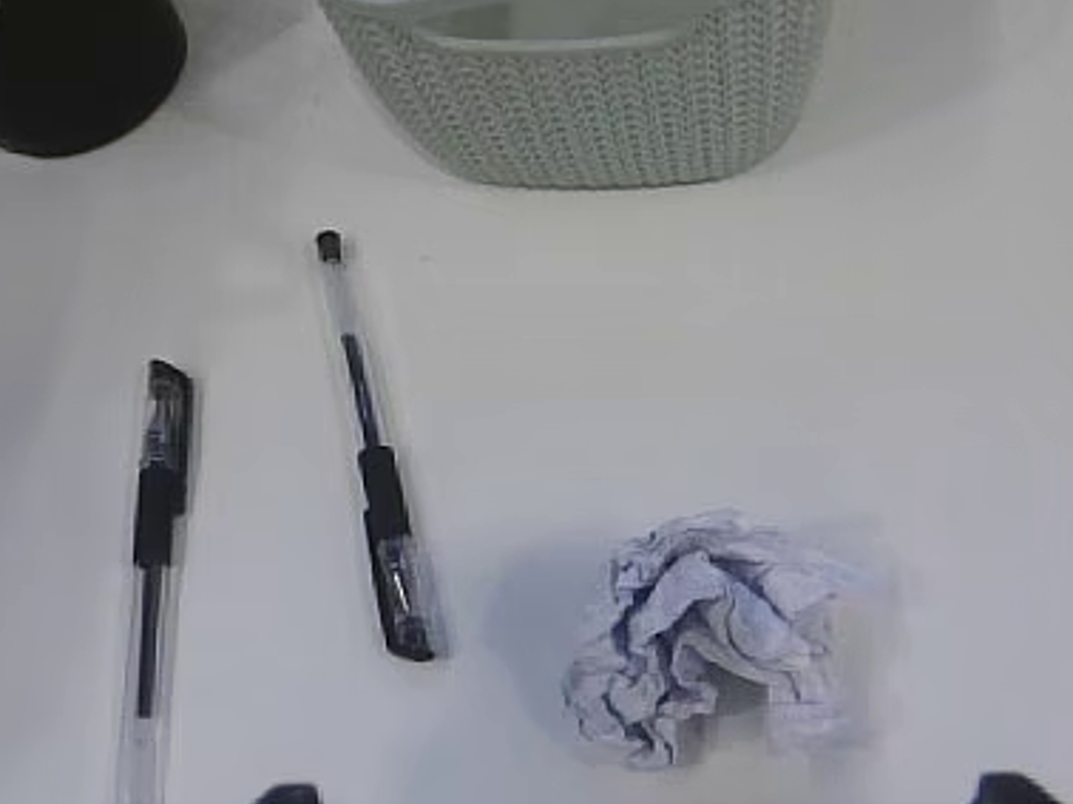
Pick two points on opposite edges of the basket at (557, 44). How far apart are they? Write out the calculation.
Actual size ≈ 13.0 cm
Edge pixels: (344, 44), (818, 44)
Size in the image = 818 − 344 = 474 px
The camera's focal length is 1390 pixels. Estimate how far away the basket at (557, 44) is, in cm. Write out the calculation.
Distance from the camera = focal length × actual size / size in the image = 1390 × 13.0 / 474 = 38.1 cm
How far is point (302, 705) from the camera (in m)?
0.38
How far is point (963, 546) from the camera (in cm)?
37.3
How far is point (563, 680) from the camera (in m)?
0.35
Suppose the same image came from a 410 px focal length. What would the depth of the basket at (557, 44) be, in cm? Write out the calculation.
Distance from the camera = focal length × actual size / size in the image = 410 × 13.0 / 474 = 11.2 cm
